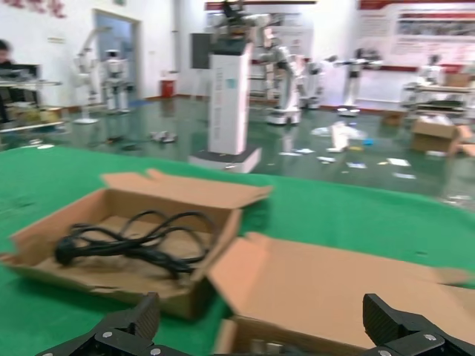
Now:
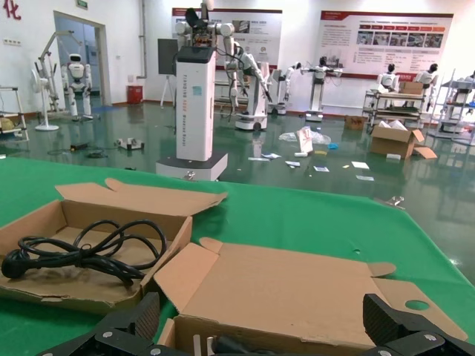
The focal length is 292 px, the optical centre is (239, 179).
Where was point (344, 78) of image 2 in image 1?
[382, 70]
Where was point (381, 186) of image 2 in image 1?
[419, 185]
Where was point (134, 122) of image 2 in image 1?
[166, 116]
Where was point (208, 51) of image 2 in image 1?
[241, 43]
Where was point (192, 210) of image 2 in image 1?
[237, 203]
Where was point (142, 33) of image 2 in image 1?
[176, 28]
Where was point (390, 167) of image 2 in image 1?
[430, 165]
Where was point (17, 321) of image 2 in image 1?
[69, 309]
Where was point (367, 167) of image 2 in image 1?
[405, 164]
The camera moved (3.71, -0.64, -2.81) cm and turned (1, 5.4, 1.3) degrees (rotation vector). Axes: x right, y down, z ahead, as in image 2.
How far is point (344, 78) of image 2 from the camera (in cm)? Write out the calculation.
In image 1: (382, 70)
Lens distortion: small
Corrected for the turn = (382, 70) rotated by (-1, -5.4, -1.3) degrees = (346, 77)
Disparity in x = 346 − 344 = 2 px, too small to triangulate
Depth by eye ≈ 647.6 cm
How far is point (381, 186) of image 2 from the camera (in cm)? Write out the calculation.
In image 1: (419, 185)
Lens distortion: small
Corrected for the turn = (419, 185) rotated by (-1, -5.4, -1.3) degrees = (383, 186)
Disparity in x = 383 − 381 = 2 px, too small to triangulate
Depth by eye ≈ 326.7 cm
